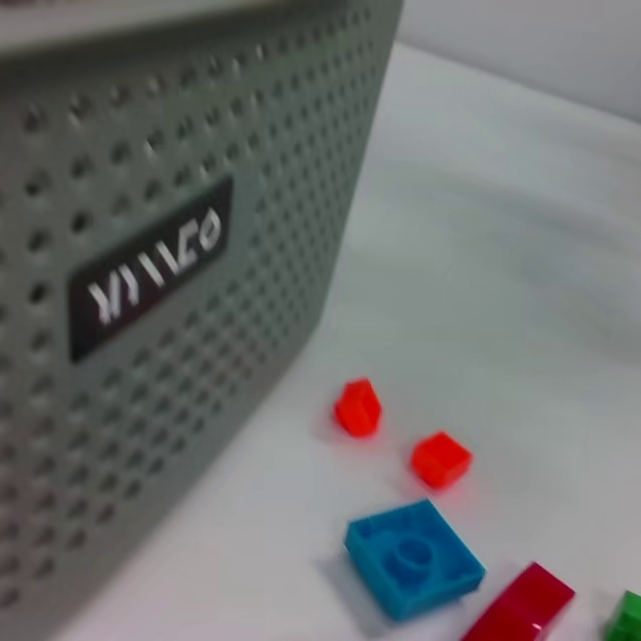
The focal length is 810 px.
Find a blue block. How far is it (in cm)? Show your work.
Location: (413, 561)
Edges: (391, 511), (438, 606)
Size in pixels = √((438 − 391)² + (606 − 511)²) = 106 px
Actual size ≈ 3.2 cm
Depth = focal length × actual size ÷ size in pixels = 810 × 3.2 ÷ 106 = 24.5 cm
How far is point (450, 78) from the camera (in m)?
0.758
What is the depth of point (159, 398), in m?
0.202
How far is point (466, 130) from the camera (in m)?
0.642
